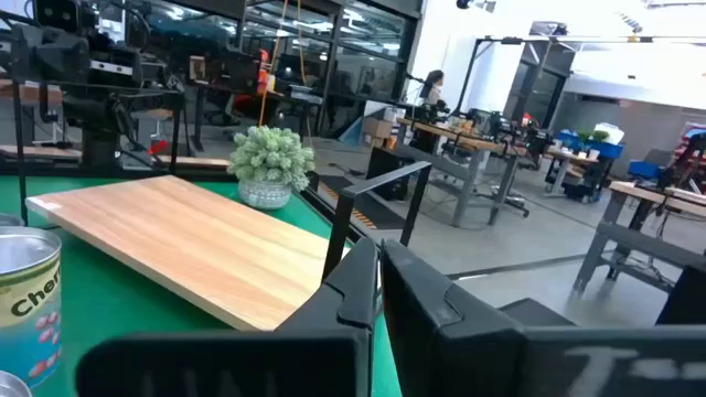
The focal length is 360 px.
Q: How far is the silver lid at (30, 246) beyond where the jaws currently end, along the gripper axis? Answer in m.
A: 0.116 meters
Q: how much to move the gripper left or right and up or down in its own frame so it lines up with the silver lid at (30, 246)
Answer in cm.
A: 22.5 centimeters left / 5.9 centimeters down
